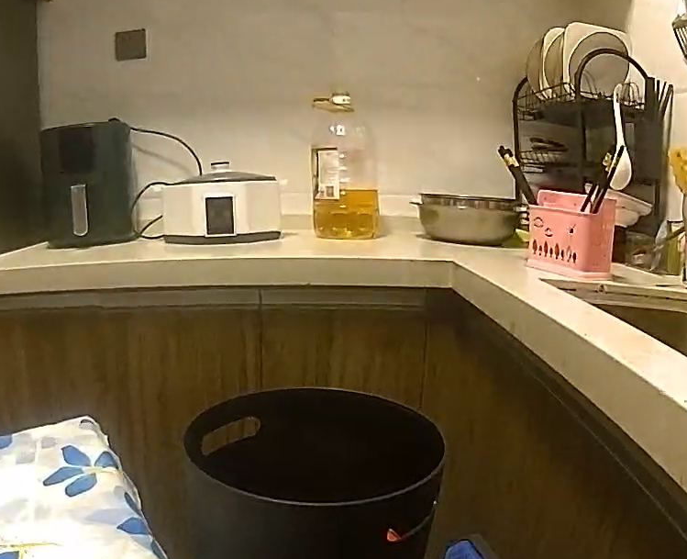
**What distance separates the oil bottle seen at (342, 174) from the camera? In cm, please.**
Close to 128.7 centimetres.

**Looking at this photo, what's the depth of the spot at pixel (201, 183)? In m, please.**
Depth: 1.170 metres.

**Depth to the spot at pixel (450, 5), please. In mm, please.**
1457 millimetres from the camera.

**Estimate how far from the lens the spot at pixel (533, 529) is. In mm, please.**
That's 604 millimetres.

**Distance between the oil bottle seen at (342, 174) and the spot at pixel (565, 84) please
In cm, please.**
Best guess: 56.9 centimetres.

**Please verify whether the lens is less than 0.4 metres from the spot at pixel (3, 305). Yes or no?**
no

